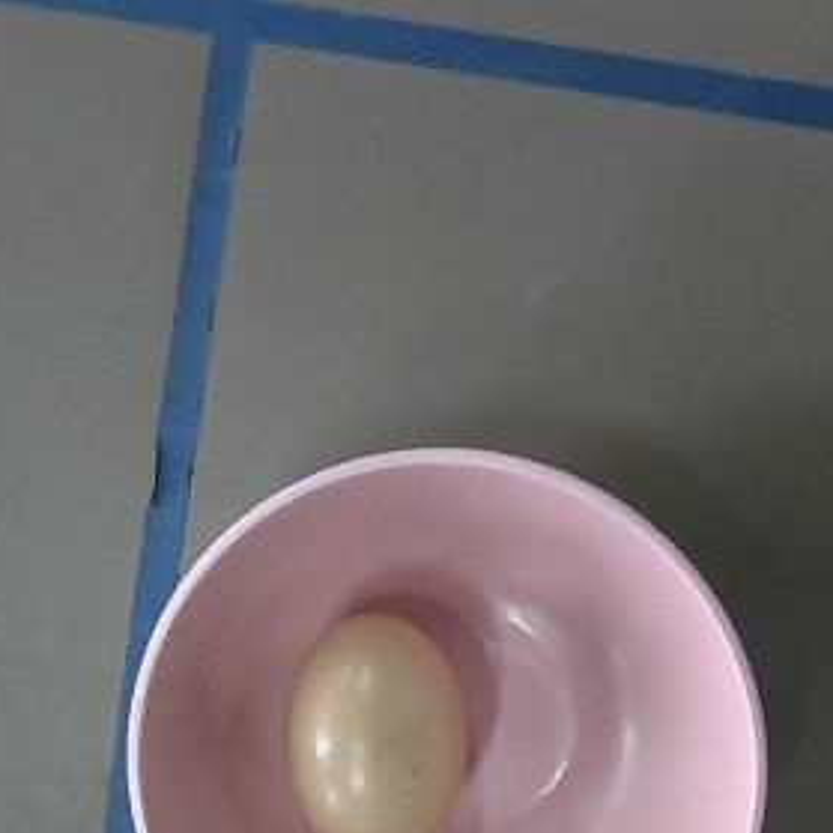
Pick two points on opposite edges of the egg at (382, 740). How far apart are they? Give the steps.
Real size ≈ 4.3 cm
Opposite edges: (285, 740), (467, 740)
Size in the image = 467 − 285 = 182 px
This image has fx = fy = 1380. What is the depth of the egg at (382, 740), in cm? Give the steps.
Depth = focal length × real size / size in the image = 1380 × 4.3 / 182 = 32.6 cm
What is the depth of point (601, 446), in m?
0.34
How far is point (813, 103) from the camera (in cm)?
32.4
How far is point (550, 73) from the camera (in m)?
0.33
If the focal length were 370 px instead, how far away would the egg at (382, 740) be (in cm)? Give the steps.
Depth = focal length × real size / size in the image = 370 × 4.3 / 182 = 8.7 cm
